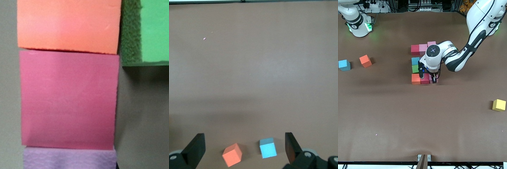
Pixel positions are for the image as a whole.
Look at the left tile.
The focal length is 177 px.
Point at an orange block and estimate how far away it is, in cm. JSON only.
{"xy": [70, 19], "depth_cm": 10.0}
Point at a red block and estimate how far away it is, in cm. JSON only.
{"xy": [67, 99], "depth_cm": 10.8}
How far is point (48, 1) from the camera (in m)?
0.098
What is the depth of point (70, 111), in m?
0.109
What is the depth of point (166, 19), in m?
0.097
